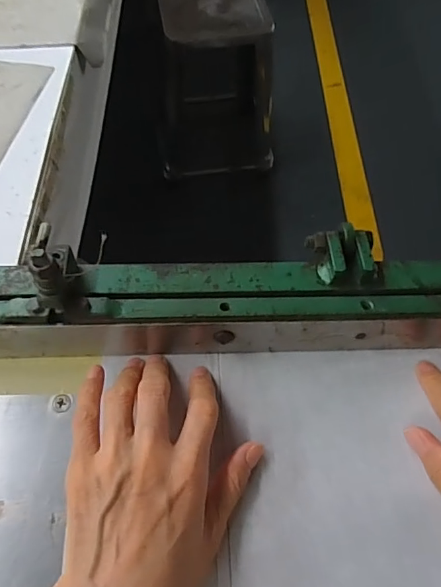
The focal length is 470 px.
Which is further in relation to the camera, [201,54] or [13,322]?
[201,54]

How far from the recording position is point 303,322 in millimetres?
305

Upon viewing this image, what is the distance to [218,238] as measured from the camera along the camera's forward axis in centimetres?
166.1

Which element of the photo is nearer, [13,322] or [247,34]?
[13,322]

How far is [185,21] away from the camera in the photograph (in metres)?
1.276

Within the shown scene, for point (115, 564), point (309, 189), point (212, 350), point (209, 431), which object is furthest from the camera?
point (309, 189)

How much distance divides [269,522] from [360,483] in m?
0.060

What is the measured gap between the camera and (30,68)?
26.47 inches

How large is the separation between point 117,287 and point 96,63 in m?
0.570

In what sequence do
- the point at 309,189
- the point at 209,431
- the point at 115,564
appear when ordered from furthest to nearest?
the point at 309,189
the point at 209,431
the point at 115,564

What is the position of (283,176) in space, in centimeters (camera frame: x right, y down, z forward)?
(21.7, -39.7, 162.1)

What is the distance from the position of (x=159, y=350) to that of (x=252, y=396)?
0.072 m

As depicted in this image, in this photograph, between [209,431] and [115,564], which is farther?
[209,431]

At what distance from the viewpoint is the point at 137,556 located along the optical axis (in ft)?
0.713

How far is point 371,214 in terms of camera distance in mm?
1562

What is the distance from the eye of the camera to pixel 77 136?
705 millimetres

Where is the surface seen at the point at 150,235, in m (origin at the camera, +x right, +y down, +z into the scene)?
(-0.247, -0.203, 1.671)

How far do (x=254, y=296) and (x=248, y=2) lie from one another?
1288 millimetres

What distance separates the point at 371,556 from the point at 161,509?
127 mm

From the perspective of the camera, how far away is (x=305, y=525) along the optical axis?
27.0 cm

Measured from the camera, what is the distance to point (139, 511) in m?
0.227

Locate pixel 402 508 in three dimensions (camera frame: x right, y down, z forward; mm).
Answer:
(107, 127, 275)

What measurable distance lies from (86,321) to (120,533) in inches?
4.84
